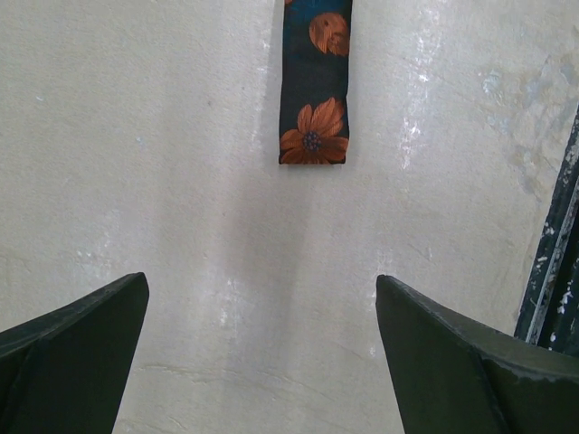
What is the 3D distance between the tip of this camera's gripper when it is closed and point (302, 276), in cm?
8.3

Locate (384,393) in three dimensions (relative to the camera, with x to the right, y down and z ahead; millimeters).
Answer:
(58, 109, 240)

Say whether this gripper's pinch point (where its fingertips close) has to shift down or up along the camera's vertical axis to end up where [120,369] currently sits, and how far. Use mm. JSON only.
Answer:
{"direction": "down", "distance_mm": 24}

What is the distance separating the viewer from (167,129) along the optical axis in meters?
0.214

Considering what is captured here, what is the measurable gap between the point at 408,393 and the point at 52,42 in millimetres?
236

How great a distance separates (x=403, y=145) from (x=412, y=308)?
134 mm

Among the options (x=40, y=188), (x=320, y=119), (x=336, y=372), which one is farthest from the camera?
(x=336, y=372)

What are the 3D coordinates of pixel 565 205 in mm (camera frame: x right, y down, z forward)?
(162, -7, 232)

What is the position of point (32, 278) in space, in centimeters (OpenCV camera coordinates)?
(-14.9, 3.6, 22.0)

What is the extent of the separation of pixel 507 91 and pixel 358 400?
0.201 meters

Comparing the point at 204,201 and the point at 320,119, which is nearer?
the point at 320,119

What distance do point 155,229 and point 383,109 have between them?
145mm

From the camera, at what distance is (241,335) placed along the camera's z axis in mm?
231

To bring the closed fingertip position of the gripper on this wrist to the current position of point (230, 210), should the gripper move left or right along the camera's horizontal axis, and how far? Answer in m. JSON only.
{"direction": "left", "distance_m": 0.023}

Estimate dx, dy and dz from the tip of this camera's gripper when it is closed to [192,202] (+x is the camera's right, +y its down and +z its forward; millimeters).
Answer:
(-44, -33, 72)

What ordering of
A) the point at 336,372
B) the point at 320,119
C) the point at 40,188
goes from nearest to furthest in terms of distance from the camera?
the point at 320,119
the point at 40,188
the point at 336,372

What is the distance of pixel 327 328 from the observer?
233 mm

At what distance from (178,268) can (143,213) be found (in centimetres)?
3.7

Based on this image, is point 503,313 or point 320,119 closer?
point 320,119

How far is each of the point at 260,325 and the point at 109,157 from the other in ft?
0.422

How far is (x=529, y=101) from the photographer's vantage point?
0.730 ft

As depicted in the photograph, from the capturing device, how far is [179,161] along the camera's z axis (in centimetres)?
21.6

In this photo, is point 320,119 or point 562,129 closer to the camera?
point 320,119

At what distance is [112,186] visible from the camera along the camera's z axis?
0.216m

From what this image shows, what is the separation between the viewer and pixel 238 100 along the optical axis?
0.701 feet

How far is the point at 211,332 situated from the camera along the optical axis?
0.230 meters

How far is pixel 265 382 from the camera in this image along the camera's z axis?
23.5cm
